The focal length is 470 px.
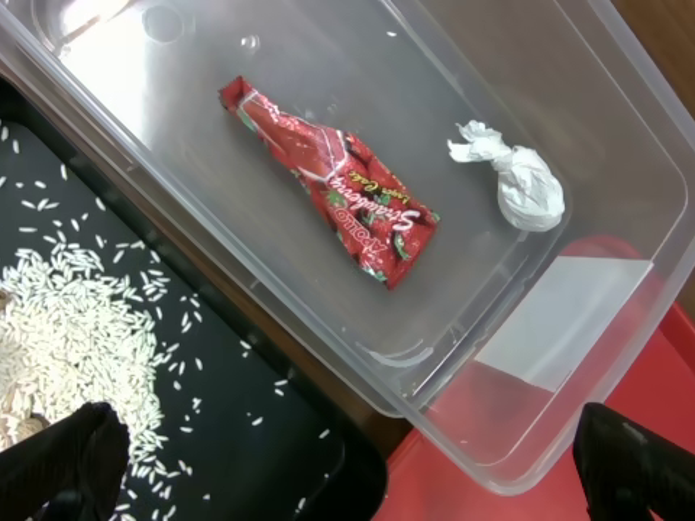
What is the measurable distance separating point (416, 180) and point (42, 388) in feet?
0.72

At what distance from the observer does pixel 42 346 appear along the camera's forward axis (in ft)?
0.72

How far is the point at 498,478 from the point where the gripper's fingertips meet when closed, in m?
0.11

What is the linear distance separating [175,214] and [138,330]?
0.198 ft

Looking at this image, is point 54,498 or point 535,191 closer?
point 54,498

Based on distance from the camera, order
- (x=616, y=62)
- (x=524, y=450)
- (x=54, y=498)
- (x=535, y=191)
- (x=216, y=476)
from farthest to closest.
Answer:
1. (x=535, y=191)
2. (x=216, y=476)
3. (x=616, y=62)
4. (x=524, y=450)
5. (x=54, y=498)

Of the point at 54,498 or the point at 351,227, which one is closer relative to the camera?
the point at 54,498

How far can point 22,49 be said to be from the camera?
22.3 centimetres

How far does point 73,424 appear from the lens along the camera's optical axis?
81mm

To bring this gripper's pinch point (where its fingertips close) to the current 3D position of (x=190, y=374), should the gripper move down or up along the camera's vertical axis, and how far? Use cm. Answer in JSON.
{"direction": "down", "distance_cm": 2.4}

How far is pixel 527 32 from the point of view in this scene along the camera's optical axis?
0.23 metres

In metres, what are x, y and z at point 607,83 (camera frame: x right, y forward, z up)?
(0.123, 0.220, 0.084)

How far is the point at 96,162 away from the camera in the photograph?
0.23m

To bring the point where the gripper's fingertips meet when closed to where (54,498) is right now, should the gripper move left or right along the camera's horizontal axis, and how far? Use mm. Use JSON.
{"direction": "left", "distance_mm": 47}

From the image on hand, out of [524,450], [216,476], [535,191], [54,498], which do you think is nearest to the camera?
[54,498]

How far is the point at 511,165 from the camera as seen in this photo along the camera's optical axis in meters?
0.27

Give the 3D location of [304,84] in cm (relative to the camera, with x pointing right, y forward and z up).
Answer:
(-2.4, 26.2, 9.8)

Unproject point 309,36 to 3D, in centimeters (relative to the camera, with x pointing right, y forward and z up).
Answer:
(-2.1, 26.4, 12.6)

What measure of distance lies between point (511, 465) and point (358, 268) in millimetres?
128

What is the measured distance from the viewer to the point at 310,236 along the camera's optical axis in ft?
0.85

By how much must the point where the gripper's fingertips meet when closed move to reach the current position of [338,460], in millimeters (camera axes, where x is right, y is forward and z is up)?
(-5, 163, -77)

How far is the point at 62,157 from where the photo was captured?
8.78 inches

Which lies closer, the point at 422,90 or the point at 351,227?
the point at 351,227

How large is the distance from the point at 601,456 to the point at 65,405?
22.6 cm

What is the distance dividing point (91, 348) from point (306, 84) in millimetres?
176

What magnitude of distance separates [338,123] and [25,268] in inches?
6.81

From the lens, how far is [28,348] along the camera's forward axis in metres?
0.22
